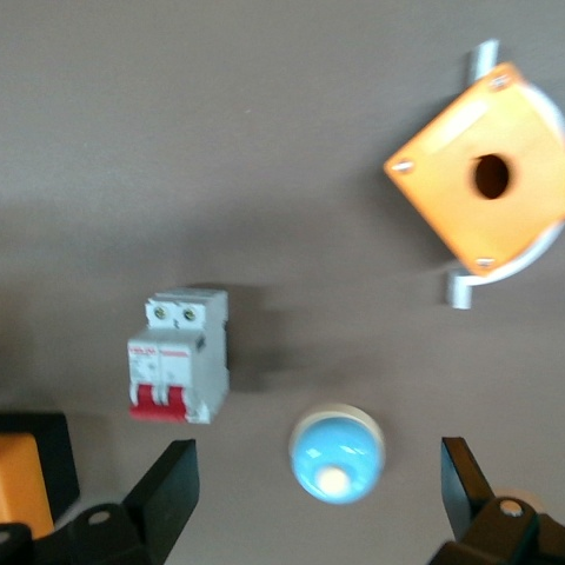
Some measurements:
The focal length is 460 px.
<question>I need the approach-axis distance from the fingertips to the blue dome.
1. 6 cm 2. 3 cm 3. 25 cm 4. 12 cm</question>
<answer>4</answer>
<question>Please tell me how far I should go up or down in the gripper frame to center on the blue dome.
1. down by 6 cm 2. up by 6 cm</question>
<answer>1</answer>
